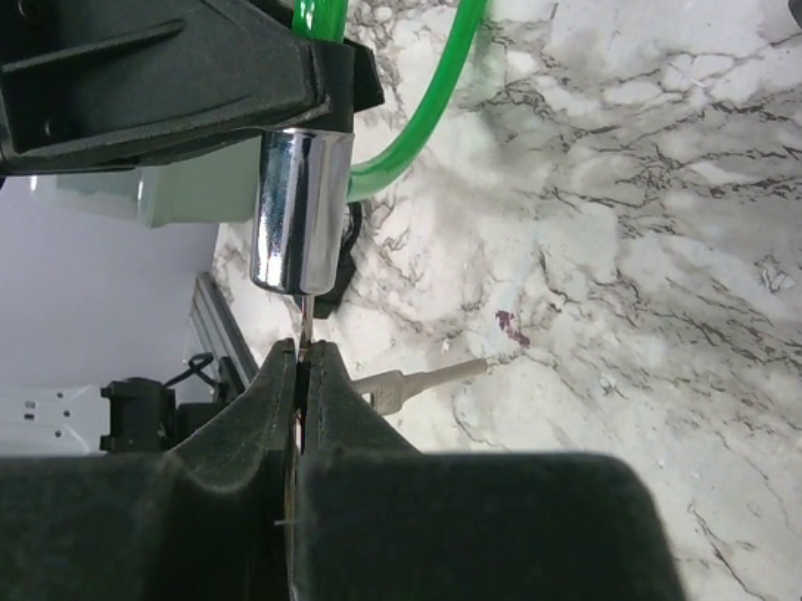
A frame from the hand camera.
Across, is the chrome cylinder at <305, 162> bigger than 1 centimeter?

Yes.

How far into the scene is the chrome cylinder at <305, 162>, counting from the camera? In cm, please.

Approx. 12.9 centimeters.

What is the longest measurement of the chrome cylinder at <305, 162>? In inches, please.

Approx. 1.5 inches.

